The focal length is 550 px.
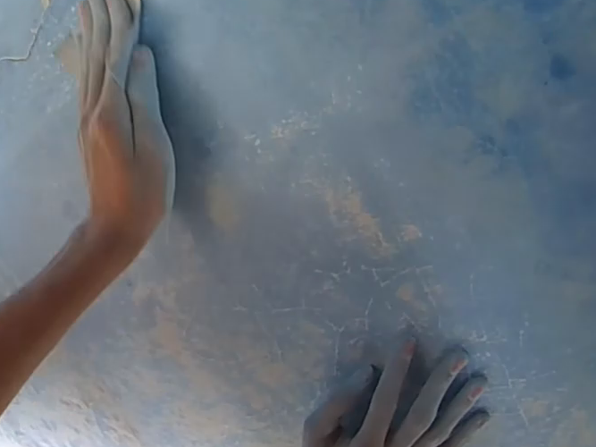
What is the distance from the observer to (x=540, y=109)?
0.851 ft

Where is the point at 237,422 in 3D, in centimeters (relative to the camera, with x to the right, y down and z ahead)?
(-5.0, 19.6, 51.5)

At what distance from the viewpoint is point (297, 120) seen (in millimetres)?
330

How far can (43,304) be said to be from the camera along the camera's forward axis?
1.099ft

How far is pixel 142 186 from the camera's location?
344mm

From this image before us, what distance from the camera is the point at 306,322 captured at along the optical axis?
40.7 cm

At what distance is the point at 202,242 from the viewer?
418 millimetres

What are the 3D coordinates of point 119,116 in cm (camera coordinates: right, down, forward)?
(-11.4, -6.9, 33.6)

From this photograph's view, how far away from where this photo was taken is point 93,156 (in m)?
0.344

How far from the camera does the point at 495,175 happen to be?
288mm

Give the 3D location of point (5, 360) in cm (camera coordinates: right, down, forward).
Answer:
(-18.6, 9.8, 32.0)

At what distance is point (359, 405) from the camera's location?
0.390 metres
